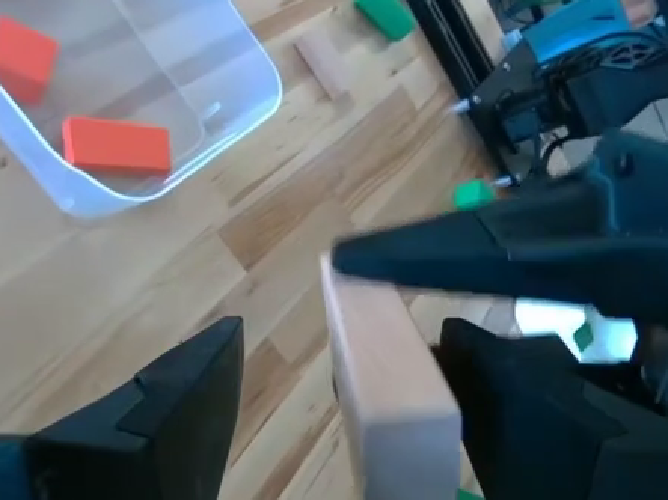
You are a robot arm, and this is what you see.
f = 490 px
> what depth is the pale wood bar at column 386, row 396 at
About 7.9 cm from the camera.
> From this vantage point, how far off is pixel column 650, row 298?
Close to 10.9 cm.
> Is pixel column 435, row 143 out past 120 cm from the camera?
nope
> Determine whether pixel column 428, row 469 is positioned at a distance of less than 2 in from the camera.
nope
